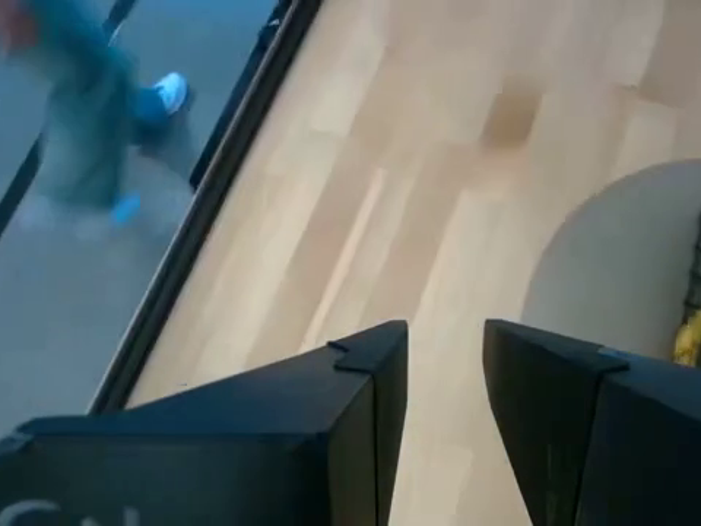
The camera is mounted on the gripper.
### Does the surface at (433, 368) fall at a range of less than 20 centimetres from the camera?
nope

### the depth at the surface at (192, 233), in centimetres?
52.0 centimetres

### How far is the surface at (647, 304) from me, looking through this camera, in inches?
16.5 inches

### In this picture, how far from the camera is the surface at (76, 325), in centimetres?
169.8 centimetres

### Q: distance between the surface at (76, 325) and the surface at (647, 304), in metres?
1.765 metres

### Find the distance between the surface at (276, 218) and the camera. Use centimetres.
52.2 centimetres

